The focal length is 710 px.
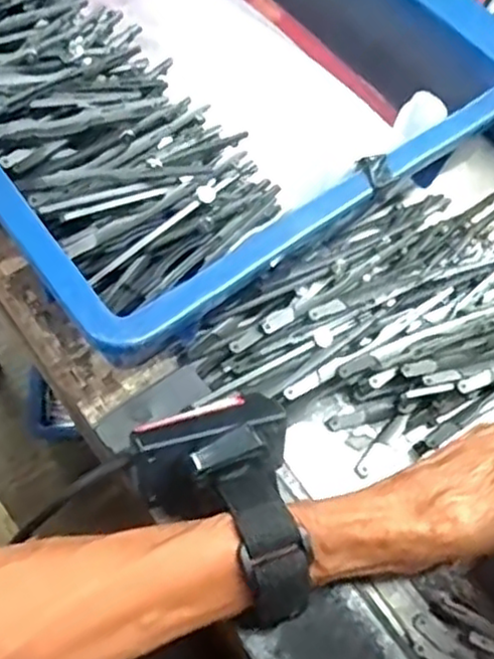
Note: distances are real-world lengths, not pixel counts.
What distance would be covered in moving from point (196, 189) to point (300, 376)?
0.104 metres

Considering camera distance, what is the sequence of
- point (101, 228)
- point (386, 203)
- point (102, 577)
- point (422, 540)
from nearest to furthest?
point (102, 577) → point (422, 540) → point (101, 228) → point (386, 203)

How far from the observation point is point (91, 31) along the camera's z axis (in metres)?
0.388

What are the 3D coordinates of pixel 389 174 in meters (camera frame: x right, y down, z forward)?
(0.070, -0.077, 0.358)

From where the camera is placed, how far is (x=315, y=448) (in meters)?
0.373

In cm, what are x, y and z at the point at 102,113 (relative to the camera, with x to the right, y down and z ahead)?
(-7.5, -11.2, 35.7)

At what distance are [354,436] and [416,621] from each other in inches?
3.46

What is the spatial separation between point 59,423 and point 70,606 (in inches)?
28.22

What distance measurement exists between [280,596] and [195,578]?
3.3 centimetres

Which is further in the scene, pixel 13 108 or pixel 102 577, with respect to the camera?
pixel 13 108

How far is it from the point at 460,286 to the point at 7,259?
24.3cm

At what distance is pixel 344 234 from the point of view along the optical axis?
426 mm

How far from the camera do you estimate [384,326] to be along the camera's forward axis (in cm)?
36.5

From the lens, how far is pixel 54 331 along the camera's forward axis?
0.370 metres

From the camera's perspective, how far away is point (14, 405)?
0.982 metres

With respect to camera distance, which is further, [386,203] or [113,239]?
[386,203]

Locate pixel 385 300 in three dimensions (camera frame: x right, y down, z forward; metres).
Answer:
(0.069, -0.015, 0.367)

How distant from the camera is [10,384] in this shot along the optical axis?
972 millimetres

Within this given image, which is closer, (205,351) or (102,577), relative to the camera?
(102,577)

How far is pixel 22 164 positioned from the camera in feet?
1.159

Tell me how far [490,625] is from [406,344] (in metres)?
0.129

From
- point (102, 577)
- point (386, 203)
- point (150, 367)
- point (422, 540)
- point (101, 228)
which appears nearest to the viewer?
point (102, 577)

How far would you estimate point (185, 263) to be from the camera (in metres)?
0.342
